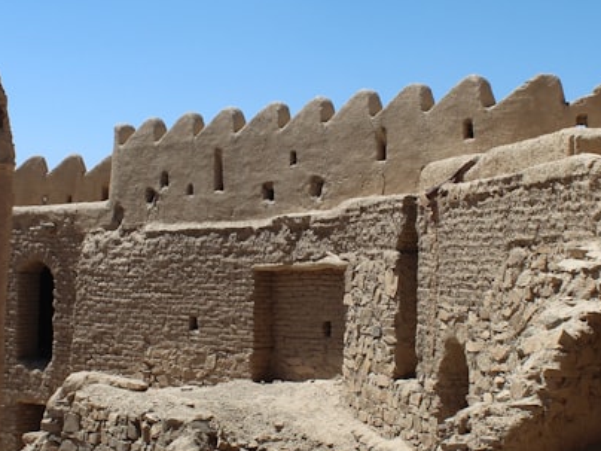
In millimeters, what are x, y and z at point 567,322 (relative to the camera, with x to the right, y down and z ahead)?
(1473, 535, 6580)

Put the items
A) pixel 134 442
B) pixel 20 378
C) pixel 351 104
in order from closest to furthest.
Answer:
1. pixel 134 442
2. pixel 351 104
3. pixel 20 378

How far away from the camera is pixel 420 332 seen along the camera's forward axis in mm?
10102

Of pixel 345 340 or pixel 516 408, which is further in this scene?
pixel 345 340

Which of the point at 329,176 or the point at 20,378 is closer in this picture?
the point at 329,176

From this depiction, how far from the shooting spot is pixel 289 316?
13001 mm

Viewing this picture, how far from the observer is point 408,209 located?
10756mm

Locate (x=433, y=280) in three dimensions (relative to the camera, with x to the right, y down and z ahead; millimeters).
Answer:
(1108, 460, 9903)

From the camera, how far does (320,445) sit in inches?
386

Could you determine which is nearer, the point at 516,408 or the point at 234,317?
the point at 516,408

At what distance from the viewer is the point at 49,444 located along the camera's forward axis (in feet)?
37.6

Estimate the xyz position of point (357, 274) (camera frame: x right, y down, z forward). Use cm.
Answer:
(55, 48, 1146)

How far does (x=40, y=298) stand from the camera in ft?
55.9

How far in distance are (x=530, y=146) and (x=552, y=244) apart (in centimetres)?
182

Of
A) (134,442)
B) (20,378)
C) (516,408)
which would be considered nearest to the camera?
(516,408)

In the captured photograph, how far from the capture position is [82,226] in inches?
624

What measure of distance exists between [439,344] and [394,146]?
3.22 m

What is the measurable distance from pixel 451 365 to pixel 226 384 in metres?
3.70

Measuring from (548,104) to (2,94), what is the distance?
6026 millimetres

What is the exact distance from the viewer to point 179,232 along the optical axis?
1417 cm

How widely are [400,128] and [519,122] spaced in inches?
63.8

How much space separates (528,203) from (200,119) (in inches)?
288

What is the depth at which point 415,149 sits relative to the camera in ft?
39.1
